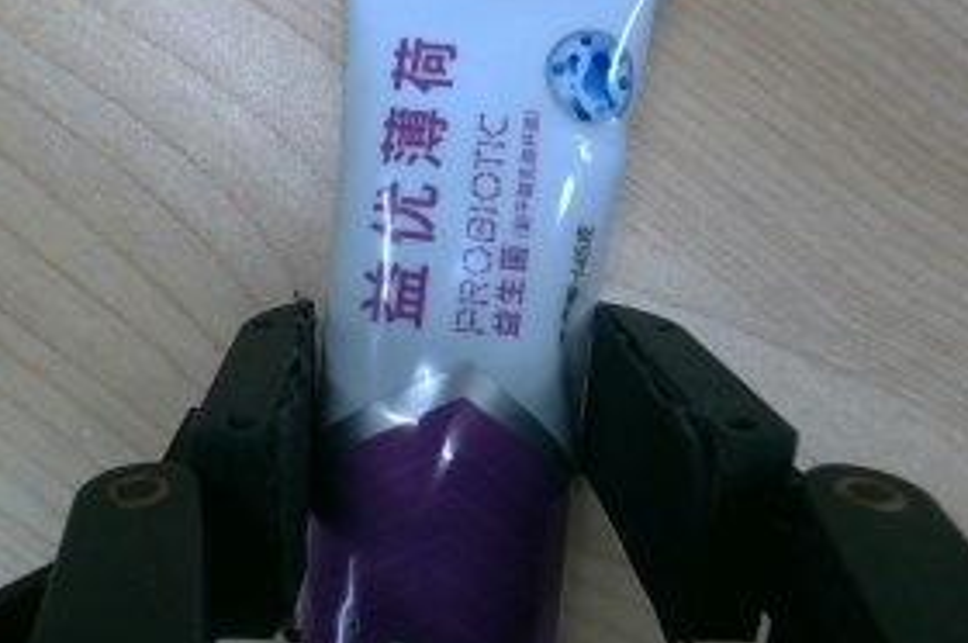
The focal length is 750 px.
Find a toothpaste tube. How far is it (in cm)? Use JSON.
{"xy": [499, 25], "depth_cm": 10.0}
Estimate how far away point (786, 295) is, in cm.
11.0
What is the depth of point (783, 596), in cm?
6.7
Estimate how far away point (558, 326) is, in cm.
8.4
